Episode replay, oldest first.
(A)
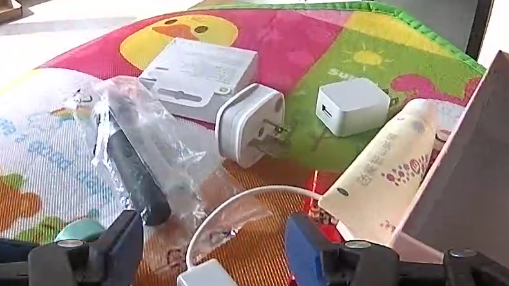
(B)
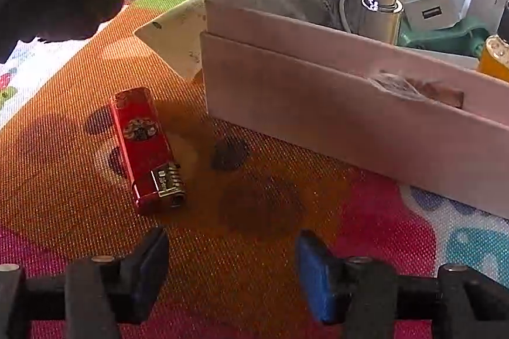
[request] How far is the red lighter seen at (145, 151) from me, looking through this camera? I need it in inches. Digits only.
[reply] 8.0
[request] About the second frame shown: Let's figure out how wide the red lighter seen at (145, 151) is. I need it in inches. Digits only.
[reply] 0.9
